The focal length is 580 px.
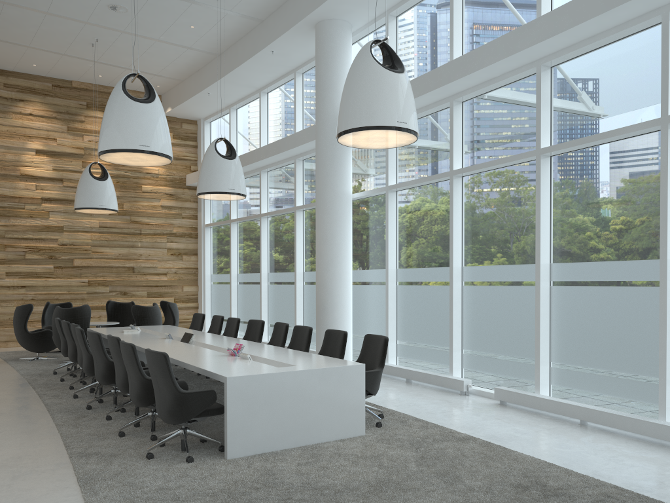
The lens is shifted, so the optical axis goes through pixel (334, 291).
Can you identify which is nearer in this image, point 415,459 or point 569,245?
point 415,459

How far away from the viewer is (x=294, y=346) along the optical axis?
316 inches

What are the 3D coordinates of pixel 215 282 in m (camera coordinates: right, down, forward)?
(-3.32, -0.25, 16.14)

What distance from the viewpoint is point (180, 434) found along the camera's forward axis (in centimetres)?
530

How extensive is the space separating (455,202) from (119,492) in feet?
19.8

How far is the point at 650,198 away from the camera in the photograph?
6.04 m

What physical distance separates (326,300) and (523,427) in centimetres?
469

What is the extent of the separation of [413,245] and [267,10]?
5408 millimetres

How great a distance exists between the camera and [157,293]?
15912 mm

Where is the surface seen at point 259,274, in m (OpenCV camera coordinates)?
(-1.85, -0.43, 14.19)

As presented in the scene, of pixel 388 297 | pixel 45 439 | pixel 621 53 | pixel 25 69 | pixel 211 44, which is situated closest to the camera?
pixel 45 439

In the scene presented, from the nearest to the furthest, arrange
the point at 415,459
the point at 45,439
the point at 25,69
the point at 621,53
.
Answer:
the point at 415,459 → the point at 45,439 → the point at 621,53 → the point at 25,69

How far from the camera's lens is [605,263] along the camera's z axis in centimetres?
650

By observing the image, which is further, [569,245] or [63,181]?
[63,181]

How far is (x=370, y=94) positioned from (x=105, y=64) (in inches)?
405

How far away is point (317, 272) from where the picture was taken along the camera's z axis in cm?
1036

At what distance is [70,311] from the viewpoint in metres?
10.9

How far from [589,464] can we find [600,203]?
3038 millimetres

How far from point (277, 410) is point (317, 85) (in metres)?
6.84

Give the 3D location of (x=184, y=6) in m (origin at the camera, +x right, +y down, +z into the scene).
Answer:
(-2.81, -5.30, 10.81)

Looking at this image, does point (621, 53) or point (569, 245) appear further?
point (569, 245)

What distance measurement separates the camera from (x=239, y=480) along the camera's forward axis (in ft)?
15.0

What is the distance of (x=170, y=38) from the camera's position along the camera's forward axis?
12.2m
